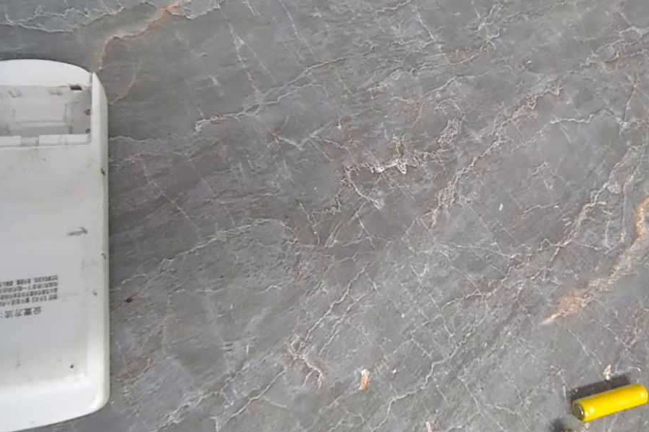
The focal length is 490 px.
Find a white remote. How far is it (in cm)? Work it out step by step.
Location: (22, 262)
Edge pixels: (22, 59), (22, 430)
Apparent size = 430 - 59 = 371 px
True size ~ 14.6 cm
Distance from the camera = focal length * true size / apparent size = 490 * 14.6 / 371 = 19.3 cm
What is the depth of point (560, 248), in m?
0.290
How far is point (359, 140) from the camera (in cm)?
27.3
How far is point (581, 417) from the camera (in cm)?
25.8
